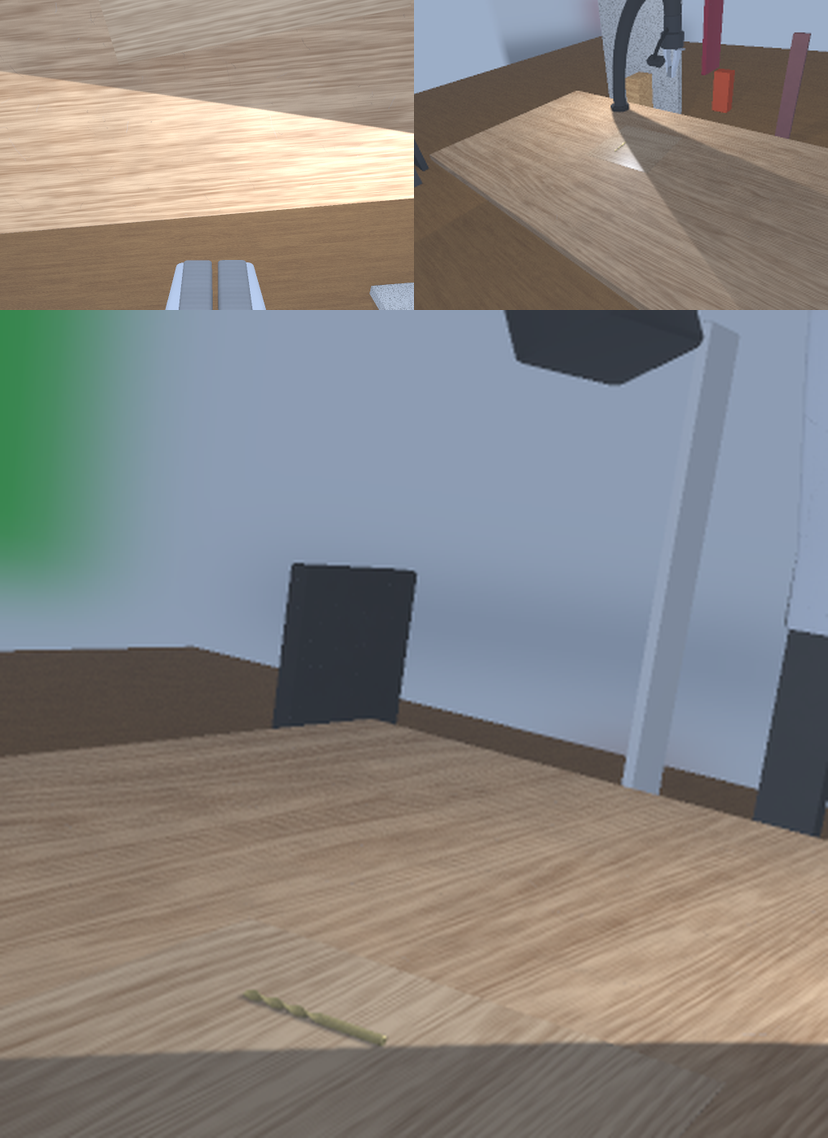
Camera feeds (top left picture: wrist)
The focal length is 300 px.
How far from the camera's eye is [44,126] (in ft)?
0.979

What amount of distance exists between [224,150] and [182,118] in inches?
2.23

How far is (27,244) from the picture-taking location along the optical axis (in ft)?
4.260

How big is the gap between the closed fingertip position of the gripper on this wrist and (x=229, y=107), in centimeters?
21.8

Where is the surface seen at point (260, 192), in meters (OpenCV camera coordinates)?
(0.061, 0.043, 0.340)

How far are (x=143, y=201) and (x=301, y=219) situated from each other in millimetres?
1073

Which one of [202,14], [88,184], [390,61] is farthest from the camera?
[88,184]

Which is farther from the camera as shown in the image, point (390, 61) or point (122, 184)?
point (122, 184)

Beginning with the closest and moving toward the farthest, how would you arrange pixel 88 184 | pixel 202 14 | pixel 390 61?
pixel 202 14 → pixel 390 61 → pixel 88 184

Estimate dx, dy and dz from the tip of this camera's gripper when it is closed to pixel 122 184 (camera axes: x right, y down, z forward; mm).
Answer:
(-97, -11, 234)

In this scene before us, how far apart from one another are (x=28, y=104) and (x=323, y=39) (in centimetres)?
28.5

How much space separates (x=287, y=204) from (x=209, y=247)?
1.050 meters

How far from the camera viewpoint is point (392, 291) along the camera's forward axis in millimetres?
1430

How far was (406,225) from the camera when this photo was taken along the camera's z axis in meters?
1.301

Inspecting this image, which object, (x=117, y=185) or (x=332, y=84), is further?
(x=117, y=185)

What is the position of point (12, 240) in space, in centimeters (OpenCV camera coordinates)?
(-84.3, 37.0, 128.6)

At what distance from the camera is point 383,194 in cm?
34.5

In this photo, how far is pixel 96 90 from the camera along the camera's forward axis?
28.3cm

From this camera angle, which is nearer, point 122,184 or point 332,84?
point 332,84

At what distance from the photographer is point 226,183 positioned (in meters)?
0.334

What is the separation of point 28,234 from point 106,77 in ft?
4.171

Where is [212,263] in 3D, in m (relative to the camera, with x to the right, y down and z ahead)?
(0.028, 0.505, 1.377)

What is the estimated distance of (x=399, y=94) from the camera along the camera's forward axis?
29.3 cm

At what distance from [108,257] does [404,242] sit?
1.345m

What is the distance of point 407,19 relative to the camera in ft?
0.861

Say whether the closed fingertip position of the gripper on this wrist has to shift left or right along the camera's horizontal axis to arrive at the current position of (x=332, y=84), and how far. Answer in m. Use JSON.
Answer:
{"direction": "right", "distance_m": 0.119}
